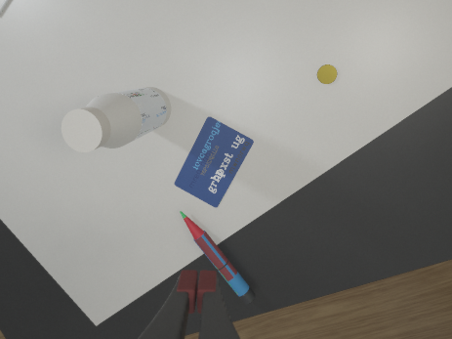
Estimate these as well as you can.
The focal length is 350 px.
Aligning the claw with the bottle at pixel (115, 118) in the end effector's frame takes 7 cm left and 7 cm up.
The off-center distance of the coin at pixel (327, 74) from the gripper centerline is 11 cm right.
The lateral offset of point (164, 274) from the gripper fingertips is 6 cm left.
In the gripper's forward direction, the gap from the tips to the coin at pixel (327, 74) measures 19 cm.
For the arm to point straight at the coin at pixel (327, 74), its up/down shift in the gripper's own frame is 10 cm up.
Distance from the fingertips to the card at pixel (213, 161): 21 cm.
